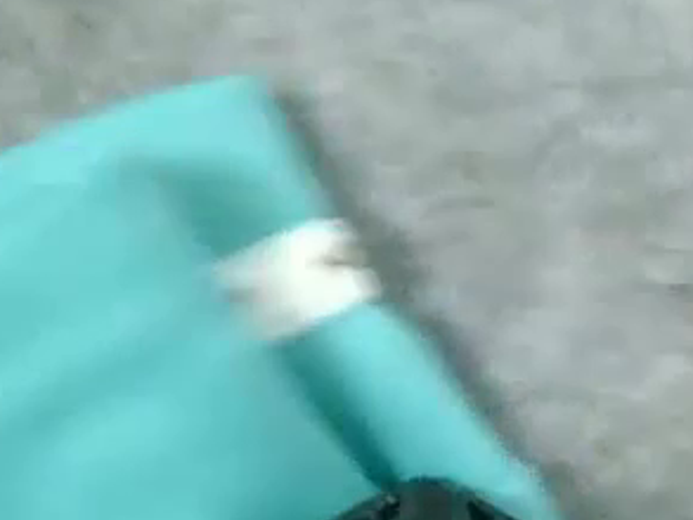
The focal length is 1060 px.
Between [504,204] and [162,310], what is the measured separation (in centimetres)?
4.3

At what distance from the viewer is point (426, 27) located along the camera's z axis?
5.20 inches

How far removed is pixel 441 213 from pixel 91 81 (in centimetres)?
4.3

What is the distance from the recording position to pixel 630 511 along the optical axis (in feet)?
0.435

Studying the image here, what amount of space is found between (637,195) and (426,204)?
0.027 m

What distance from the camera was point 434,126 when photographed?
5.20 inches

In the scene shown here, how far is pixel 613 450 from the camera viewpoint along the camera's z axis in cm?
13.3

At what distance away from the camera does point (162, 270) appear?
0.120 metres

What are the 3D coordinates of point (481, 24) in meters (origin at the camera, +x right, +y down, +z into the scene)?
(0.017, -0.029, 0.132)

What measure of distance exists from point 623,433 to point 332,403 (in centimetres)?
3.8

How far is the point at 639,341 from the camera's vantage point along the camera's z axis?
0.133 metres

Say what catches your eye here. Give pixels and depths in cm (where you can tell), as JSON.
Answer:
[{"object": "label", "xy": [294, 275], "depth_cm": 12.5}, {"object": "teal shirt", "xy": [24, 459]}]

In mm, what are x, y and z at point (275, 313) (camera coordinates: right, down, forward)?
(-8, 6, 123)

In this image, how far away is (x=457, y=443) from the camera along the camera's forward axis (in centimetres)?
12.6

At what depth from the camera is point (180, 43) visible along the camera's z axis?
13.2 cm
